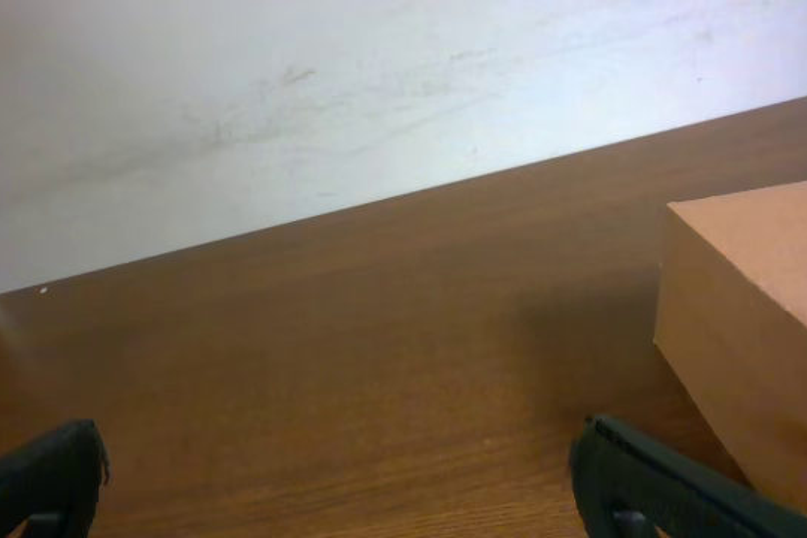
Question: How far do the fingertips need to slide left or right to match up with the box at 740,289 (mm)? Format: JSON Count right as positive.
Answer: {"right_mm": 171}

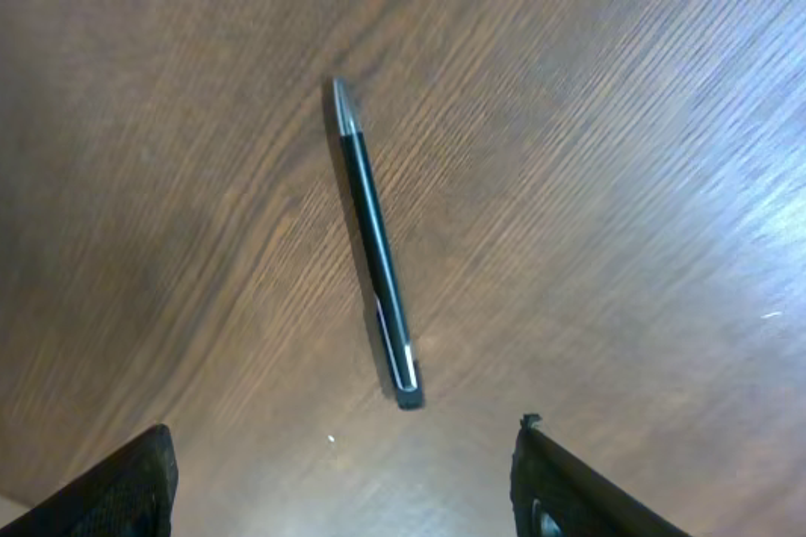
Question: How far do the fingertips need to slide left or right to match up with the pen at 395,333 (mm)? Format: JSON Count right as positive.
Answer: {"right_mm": 21}

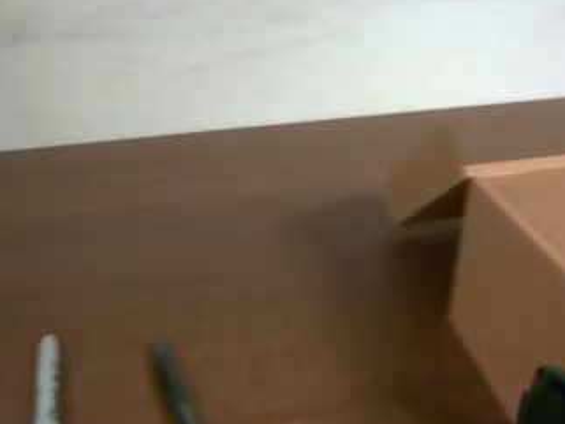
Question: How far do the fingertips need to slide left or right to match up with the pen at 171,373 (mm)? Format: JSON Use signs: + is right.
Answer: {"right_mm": -45}

